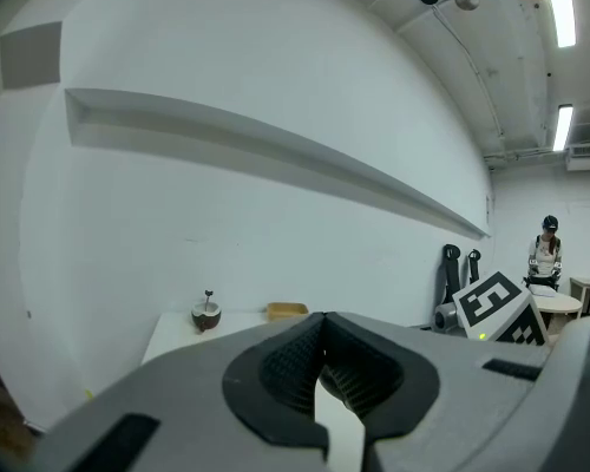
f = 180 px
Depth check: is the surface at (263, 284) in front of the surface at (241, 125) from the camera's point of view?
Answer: no
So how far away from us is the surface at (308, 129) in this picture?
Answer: approx. 25.5in
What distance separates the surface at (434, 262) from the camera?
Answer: approx. 57.4in
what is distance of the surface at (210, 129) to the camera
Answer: approx. 24.9in
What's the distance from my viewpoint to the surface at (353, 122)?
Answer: approx. 29.2in
